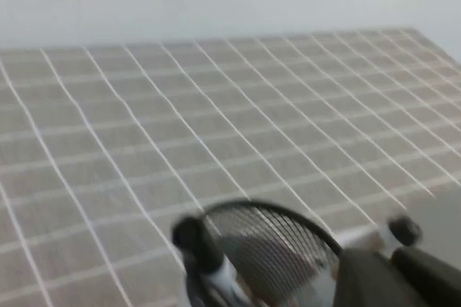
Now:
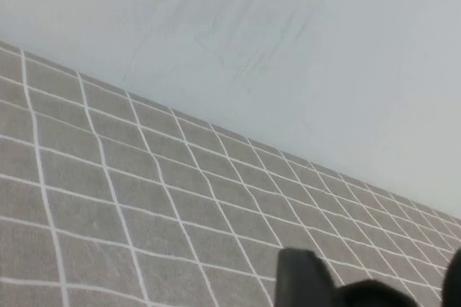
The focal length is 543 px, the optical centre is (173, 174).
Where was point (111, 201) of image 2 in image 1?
[101, 152]
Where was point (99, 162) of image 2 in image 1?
[83, 124]
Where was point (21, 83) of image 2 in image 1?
[5, 82]
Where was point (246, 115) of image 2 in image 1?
[187, 24]
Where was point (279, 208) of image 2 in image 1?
[231, 97]
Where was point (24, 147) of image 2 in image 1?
[29, 137]
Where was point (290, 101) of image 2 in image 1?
out of view
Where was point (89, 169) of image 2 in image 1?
[78, 133]
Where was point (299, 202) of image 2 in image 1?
[248, 82]
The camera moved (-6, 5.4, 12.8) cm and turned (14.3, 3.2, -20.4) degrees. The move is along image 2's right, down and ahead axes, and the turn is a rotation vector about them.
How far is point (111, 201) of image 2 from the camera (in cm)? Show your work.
Match in image 1: (101, 152)
Lens distortion: small
With the camera's turn undone = (101, 152) rotated by (-14.3, -3.2, 20.4) degrees = (57, 257)
Disparity in y = 257 − 201 = 56 px
Pixels from centre = 257 − 174 = 83 px
Depth = (focal length × move down − pixels from centre × move ahead) ÷ disparity = (543 × 5.4 − 83 × 12.8) ÷ 56 = (2932.2 − 1062.4) ÷ 56 = 1869.8 ÷ 56 = 33.4 cm
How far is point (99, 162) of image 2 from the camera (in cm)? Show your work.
Match in image 1: (83, 124)
Lens distortion: small
With the camera's turn undone = (83, 124) rotated by (-14.3, -3.2, 20.4) degrees = (51, 223)
Disparity in y = 223 − 162 = 61 px
Pixels from centre = 223 − 174 = 49 px
Depth = (focal length × move down − pixels from centre × move ahead) ÷ disparity = (543 × 5.4 − 49 × 12.8) ÷ 61 = (2932.2 − 627.2) ÷ 61 = 2305 ÷ 61 = 37.8 cm
